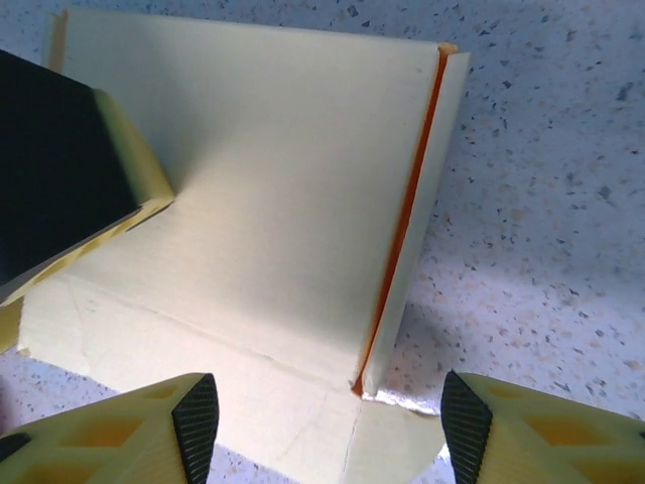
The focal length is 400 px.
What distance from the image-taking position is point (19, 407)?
0.783 ft

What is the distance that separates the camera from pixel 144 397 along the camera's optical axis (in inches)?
2.99

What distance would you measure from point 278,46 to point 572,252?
0.388 ft

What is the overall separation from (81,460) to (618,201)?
156mm

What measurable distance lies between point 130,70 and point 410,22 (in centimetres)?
10.3

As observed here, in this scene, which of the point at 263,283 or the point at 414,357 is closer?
the point at 263,283

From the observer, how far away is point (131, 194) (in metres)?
0.102

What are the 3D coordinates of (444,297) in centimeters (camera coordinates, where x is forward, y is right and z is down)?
(14.9, 4.6, 2.0)

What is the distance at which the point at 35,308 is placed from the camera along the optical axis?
166mm

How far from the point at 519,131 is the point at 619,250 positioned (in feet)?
0.168

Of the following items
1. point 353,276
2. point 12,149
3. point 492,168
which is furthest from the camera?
point 492,168

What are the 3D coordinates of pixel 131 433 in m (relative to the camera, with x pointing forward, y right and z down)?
(0.068, -0.034, 0.033)

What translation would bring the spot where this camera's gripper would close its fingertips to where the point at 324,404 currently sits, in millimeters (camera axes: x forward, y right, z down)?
(33, -1, 16)

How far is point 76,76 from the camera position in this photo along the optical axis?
0.486 feet

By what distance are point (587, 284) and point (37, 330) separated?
0.707ft

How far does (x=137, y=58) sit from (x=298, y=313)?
106 millimetres

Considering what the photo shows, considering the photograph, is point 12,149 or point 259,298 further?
point 259,298

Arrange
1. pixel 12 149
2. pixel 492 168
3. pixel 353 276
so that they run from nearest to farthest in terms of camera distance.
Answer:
pixel 12 149 → pixel 353 276 → pixel 492 168

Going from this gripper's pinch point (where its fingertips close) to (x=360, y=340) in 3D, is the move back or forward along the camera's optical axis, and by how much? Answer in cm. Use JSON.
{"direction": "forward", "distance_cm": 2.6}

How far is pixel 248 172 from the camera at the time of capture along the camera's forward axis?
0.417 feet

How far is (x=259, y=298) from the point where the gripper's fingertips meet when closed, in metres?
0.046

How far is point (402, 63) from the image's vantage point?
10.9 cm

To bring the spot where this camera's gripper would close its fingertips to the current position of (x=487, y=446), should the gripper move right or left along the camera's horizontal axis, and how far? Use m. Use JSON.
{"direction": "right", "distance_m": 0.028}

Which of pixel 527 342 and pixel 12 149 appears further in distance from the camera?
pixel 527 342

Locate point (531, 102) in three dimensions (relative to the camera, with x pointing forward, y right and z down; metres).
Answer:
(0.134, 0.071, -0.049)

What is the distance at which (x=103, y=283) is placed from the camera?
15.2cm

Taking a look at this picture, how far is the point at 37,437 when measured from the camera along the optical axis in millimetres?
62
